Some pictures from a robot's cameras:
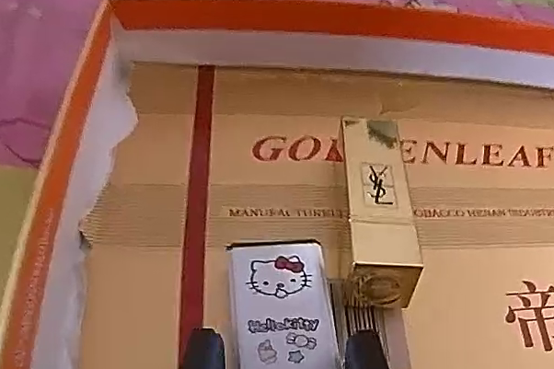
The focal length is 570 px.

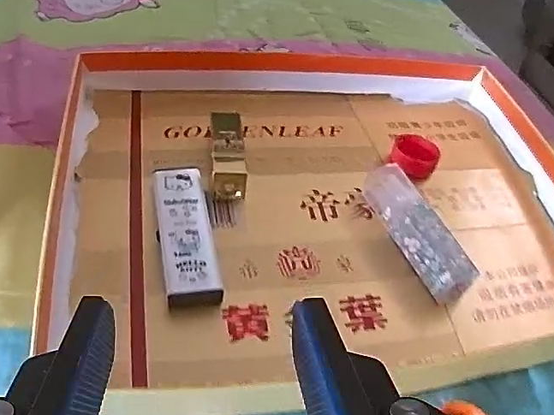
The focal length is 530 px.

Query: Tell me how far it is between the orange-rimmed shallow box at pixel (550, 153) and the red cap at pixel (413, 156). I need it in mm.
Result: 95 millimetres
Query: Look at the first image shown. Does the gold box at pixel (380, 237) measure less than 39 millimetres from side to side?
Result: yes
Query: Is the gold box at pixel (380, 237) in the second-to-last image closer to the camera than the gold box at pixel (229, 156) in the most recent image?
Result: yes
